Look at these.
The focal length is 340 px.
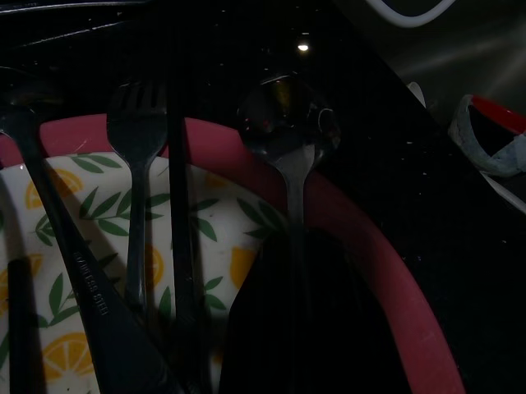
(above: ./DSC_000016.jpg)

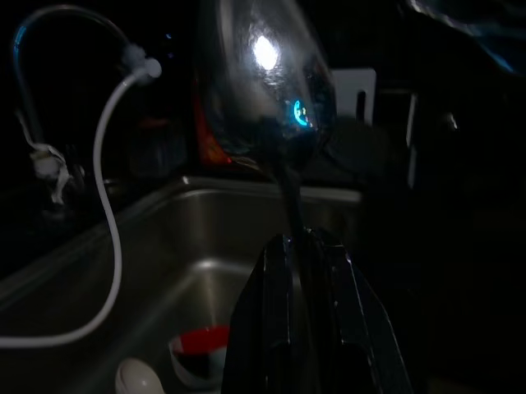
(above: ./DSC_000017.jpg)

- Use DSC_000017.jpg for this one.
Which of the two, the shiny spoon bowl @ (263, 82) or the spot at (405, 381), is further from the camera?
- The shiny spoon bowl @ (263, 82).
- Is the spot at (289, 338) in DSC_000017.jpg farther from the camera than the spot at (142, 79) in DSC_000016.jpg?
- Nope.
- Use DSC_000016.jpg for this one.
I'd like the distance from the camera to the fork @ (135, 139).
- About 128 mm.
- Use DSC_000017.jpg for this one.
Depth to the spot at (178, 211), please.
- About 652 mm.
